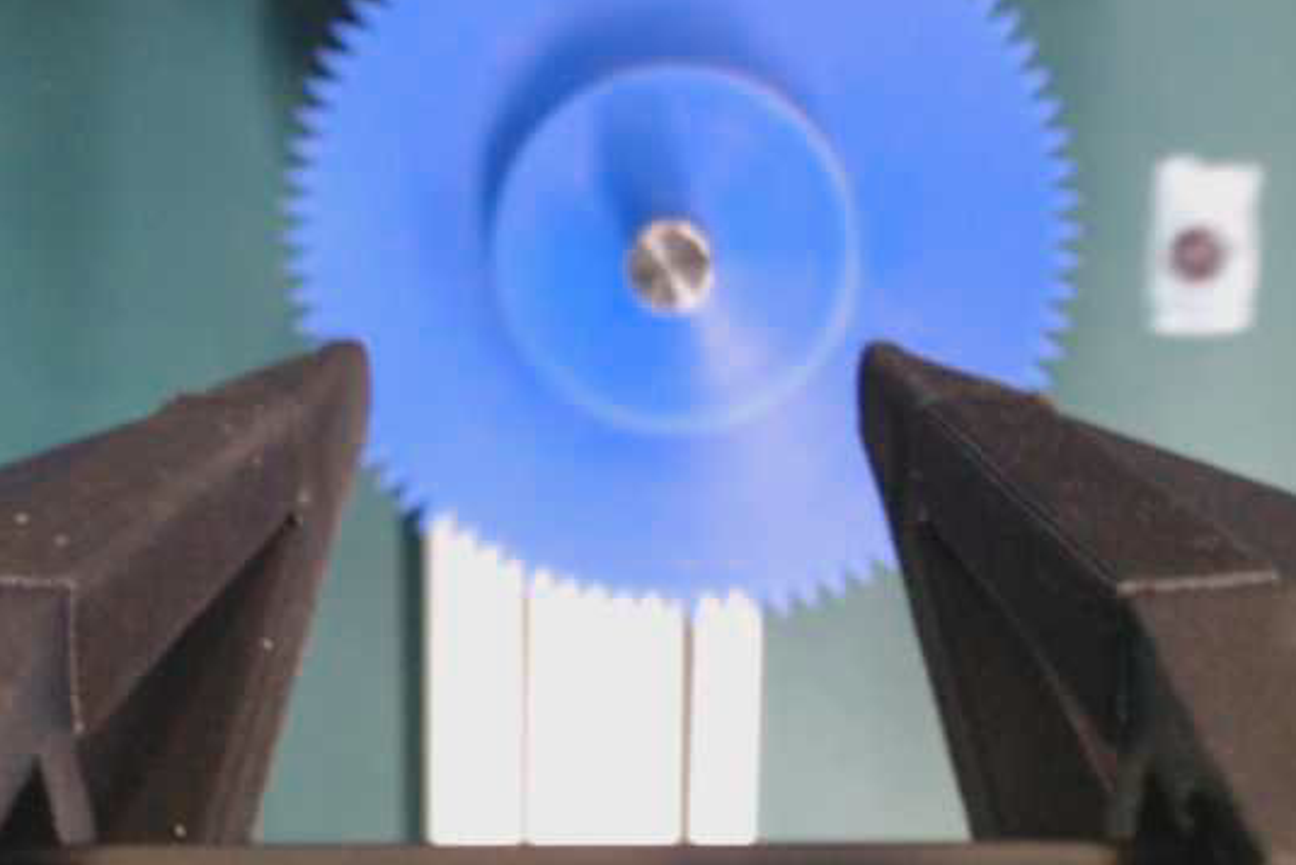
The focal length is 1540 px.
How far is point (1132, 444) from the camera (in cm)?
12.6
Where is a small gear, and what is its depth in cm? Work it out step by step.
Pixel: (677, 132)
Edges: (297, 170), (1065, 273)
Apparent size = sqrt((1065 - 297)**2 + (273 - 170)**2) = 775 px
Real size ~ 12.5 cm
Depth = focal length * real size / apparent size = 1540 * 12.5 / 775 = 24.8 cm
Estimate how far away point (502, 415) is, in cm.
25.2
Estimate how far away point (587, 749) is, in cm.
31.3
